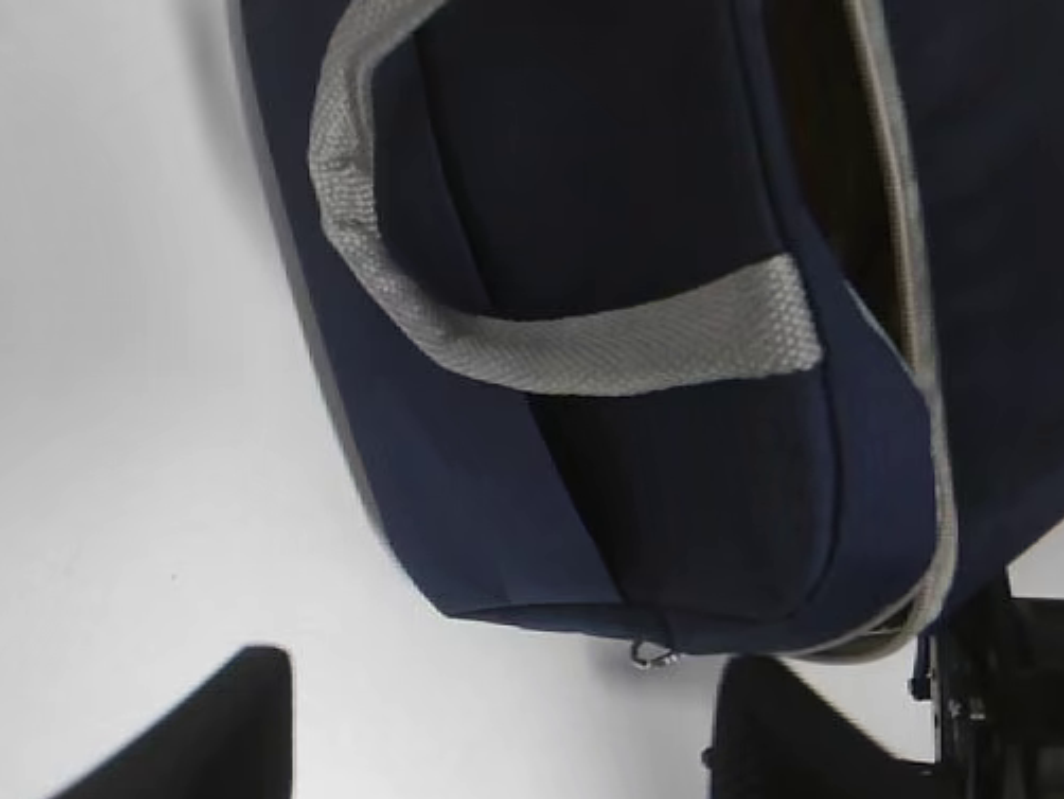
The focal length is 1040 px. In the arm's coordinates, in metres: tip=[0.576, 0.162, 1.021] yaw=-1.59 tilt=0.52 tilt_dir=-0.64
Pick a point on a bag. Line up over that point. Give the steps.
Bag: at (740, 316)
Where the gripper would land: (268, 598)
Offset right in the image ≈ 0.045 m
Offset up in the image ≈ 0.058 m
Image right, in the arm's axes = (cos(yaw), sin(yaw)) = (cos(-1.59), sin(-1.59)) = (-0.019, -1.000)
Image up, in the arm's axes = (-sin(yaw), cos(yaw)) = (1.000, -0.019)
Move = offset right × image right + offset up × image up = 0.045 × (-0.019, -1.000) + 0.058 × (1.000, -0.019) = (0.057, -0.046) m
Target = tip + move = (0.576, 0.162) + (0.057, -0.046) = (0.633, 0.116) m
Length of the move = √(0.057² + (-0.046)²) = 0.073 m
Lined up already (within 0.02 m)? 0.073 ≥ 0.02, so no
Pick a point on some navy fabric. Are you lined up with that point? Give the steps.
Navy fabric: at (1024, 90)
Where the gripper would land: (268, 598)
Offset right in the image ≈ 0.126 m
Offset up in the image ≈ 0.114 m
Image right, in the arm's axes = (cos(yaw), sin(yaw)) = (cos(-1.59), sin(-1.59)) = (-0.019, -1.000)
Image up, in the arm's axes = (-sin(yaw), cos(yaw)) = (1.000, -0.019)
Move = offset right × image right + offset up × image up = 0.126 × (-0.019, -1.000) + 0.114 × (1.000, -0.019) = (0.112, -0.128) m
Target = tip + move = (0.576, 0.162) + (0.112, -0.128) = (0.688, 0.034) m
Length of the move = √(0.112² + (-0.128)²) = 0.170 m
Lined up (within 0.02 m)? 0.170 ≥ 0.02, so no
